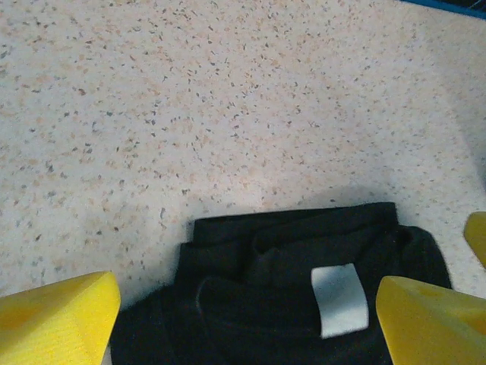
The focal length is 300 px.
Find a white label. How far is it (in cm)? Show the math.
Position in the image: (336, 284)
Edges: (334, 266), (346, 332)
Apparent size = sqrt((346 - 334)^2 + (332 - 266)^2) = 67 px
Physical size ≈ 4.0 cm
Distance = focal length * physical size / apparent size = 300 * 4.0 / 67 = 17.9 cm
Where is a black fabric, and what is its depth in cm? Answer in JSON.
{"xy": [238, 306], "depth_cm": 16.4}
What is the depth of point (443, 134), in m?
0.281
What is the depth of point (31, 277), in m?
0.145
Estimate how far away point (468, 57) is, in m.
0.315
